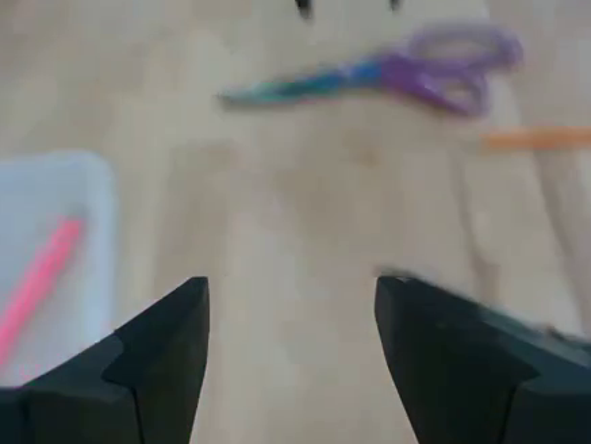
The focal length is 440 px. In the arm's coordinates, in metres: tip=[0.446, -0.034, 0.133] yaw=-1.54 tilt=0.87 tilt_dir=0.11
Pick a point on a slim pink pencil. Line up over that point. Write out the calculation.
Slim pink pencil: at (33, 290)
Where the gripper would land: (303, 387)
Error right in the image ≈ -0.159 m
Error up in the image ≈ 0.058 m
Image right, in the arm's axes = (cos(yaw), sin(yaw)) = (cos(-1.54), sin(-1.54)) = (0.031, -1.000)
Image up, in the arm's axes = (-sin(yaw), cos(yaw)) = (1.000, 0.031)
Move = error right × image right + error up × image up = -0.159 × (0.031, -1.000) + 0.058 × (1.000, 0.031) = (0.053, 0.161) m
Target = tip + move = (0.446, -0.034) + (0.053, 0.161) = (0.499, 0.127) m
Distance to move = √(0.053² + 0.161²) = 0.169 m
Lined up already (within 0.02 m)? 0.169 ≥ 0.02, so no
